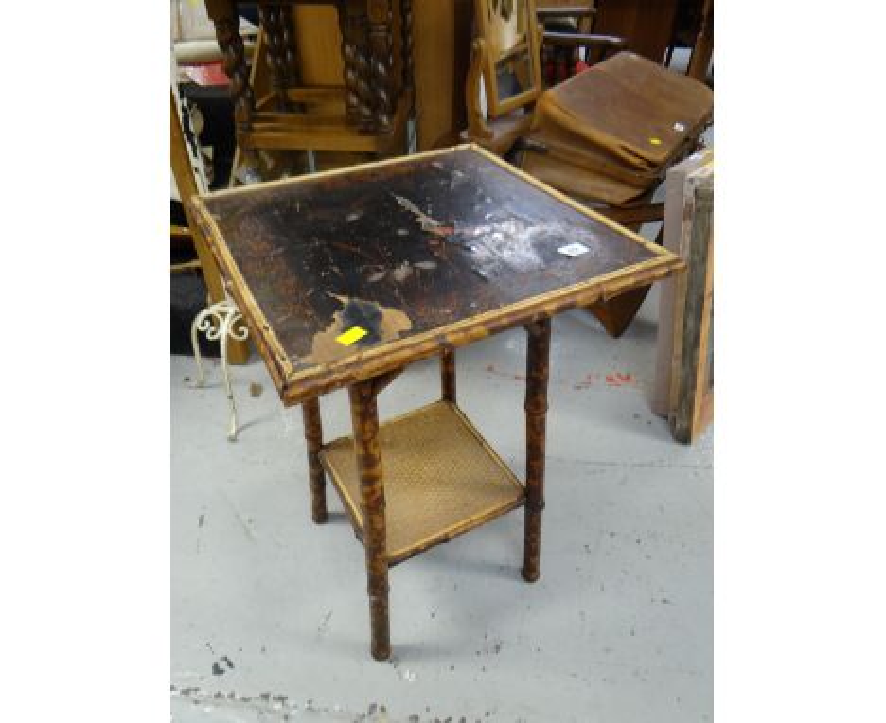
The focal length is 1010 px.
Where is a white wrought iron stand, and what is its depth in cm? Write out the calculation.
Location: (222, 334)
Opposite edges: (216, 303), (230, 440)
Apparent span = √((230 − 216)² + (440 − 303)²) = 138 px
True span ≈ 27.6 cm
Depth = focal length × true span / apparent span = 1010 × 27.6 / 138 = 202.0 cm
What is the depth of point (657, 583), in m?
1.659
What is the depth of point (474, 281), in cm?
130.4
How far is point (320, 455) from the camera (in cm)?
168.4
